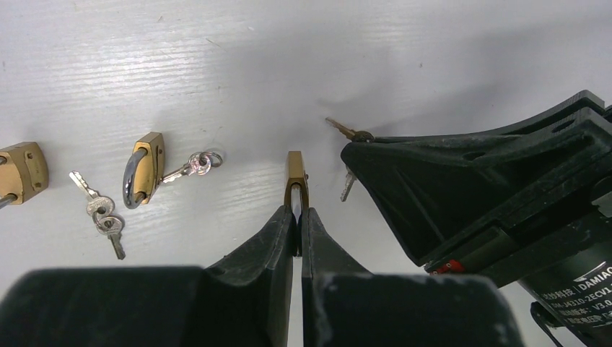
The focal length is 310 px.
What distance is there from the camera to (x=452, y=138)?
169 mm

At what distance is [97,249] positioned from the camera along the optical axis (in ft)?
0.702

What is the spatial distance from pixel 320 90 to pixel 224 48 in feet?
0.218

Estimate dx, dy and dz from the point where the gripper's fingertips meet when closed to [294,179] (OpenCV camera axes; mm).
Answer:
(-3, -15, 1)

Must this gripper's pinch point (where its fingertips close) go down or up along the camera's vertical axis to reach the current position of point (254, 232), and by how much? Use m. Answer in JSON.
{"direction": "down", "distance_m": 0.025}

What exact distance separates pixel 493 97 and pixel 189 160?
0.235 m

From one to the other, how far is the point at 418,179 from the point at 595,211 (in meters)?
0.071

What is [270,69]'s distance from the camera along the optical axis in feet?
0.664

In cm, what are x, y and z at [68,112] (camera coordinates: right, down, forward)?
(-14.3, -3.8, 18.4)

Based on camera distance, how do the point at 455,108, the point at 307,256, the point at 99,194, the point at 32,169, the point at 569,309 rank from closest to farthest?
the point at 307,256 → the point at 569,309 → the point at 32,169 → the point at 99,194 → the point at 455,108

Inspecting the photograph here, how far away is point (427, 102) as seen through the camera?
23.5 cm

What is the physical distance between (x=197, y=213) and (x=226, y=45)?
0.376ft

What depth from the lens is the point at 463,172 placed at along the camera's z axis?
0.141m

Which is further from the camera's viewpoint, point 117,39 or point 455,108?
point 455,108

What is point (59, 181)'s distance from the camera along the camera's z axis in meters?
0.195

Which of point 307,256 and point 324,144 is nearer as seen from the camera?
point 307,256

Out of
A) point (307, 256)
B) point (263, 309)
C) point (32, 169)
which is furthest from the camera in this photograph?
point (32, 169)

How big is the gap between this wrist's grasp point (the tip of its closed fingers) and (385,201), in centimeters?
5.9

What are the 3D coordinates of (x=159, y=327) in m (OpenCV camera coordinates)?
(-0.015, 0.015, 0.031)

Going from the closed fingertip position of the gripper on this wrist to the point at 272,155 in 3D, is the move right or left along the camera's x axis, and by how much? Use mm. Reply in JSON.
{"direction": "left", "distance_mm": 22}

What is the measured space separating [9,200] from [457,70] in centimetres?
29.4

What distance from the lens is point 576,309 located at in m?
0.127

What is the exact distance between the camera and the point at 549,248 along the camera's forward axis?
0.380 feet

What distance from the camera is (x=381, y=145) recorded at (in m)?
0.175

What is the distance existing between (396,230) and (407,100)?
105mm

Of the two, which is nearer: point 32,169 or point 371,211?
point 32,169

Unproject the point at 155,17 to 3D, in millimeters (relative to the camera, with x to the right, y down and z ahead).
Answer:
(-89, -92, 179)
